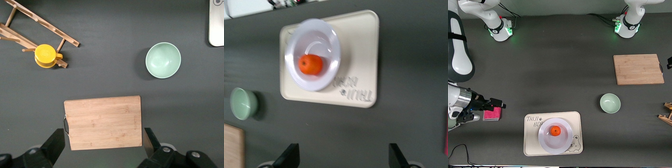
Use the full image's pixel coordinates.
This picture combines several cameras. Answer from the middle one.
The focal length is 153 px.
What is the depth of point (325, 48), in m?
0.495
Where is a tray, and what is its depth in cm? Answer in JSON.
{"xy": [361, 59], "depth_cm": 43.9}
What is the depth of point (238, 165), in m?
0.761
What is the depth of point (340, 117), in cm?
48.4
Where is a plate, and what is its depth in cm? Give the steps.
Position in the image: (330, 43)
Opposite edges: (302, 88), (324, 21)
Size in the image = √((324 - 302)² + (88 - 21)²) = 71 px
Actual size ≈ 22.7 cm
Depth = focal length · actual size / size in the image = 153 · 22.7 / 71 = 48.9 cm
